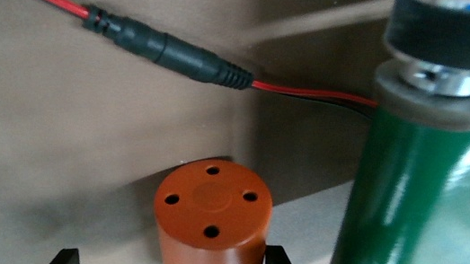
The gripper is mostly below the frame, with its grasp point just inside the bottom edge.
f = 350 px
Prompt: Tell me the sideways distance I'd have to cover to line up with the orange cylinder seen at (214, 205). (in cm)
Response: 1.7 cm right

